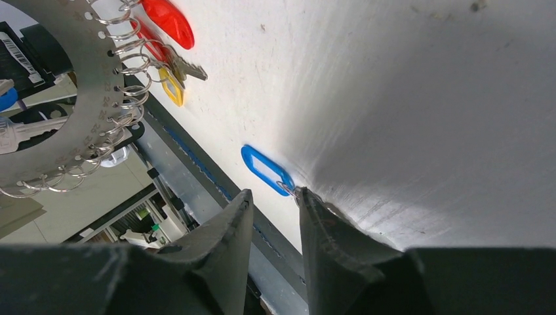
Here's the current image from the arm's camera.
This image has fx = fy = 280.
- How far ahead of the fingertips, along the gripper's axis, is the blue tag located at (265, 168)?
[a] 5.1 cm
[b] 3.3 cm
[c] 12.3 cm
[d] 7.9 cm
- b
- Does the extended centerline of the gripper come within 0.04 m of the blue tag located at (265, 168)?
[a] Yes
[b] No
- a
